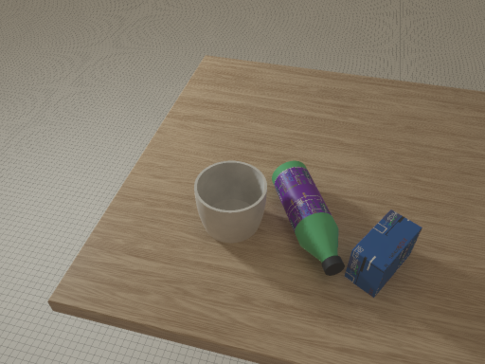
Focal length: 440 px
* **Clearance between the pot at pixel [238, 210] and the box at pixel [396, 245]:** 5.7 inches
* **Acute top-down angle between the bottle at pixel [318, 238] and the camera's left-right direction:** 76 deg
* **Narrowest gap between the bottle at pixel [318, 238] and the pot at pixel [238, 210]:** 1.2 inches
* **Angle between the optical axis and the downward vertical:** 45 deg
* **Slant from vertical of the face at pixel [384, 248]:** 90 deg
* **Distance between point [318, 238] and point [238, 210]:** 4.8 inches
